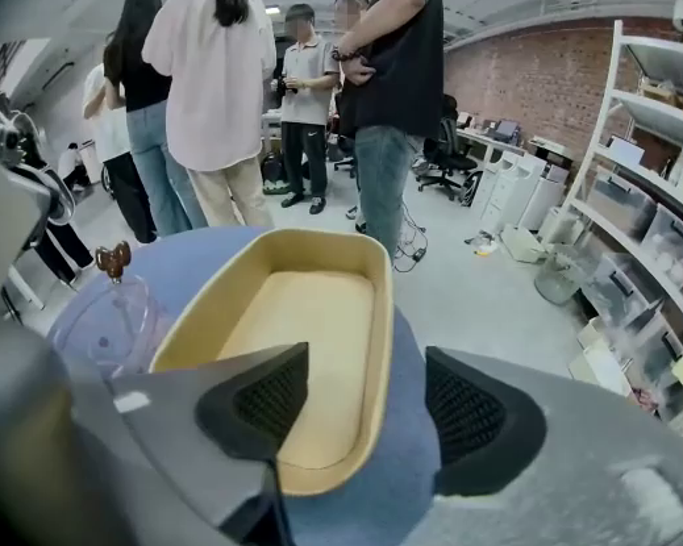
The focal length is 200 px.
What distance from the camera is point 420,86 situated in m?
0.392

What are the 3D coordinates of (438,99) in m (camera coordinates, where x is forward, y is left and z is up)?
(0.424, -0.282, 0.523)

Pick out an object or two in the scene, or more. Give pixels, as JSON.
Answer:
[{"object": "brown knob", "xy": [111, 262]}]

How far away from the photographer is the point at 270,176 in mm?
1796

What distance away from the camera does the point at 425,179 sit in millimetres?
2133

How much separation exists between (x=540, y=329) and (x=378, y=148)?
1249 millimetres

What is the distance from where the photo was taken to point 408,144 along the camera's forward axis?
517 millimetres

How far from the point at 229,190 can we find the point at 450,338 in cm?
122.8

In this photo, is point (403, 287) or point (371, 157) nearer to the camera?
point (371, 157)

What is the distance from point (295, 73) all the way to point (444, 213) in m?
1.676

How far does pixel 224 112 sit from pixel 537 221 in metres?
2.410

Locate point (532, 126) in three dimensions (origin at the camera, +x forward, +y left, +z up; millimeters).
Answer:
(1285, -2136, 1635)

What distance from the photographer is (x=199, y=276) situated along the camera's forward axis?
0.225m

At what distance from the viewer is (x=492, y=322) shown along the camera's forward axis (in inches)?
34.46

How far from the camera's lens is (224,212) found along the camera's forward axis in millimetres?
802

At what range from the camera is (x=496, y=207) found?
1369 mm

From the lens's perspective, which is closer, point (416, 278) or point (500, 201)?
point (416, 278)

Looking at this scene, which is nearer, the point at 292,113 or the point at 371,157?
the point at 371,157
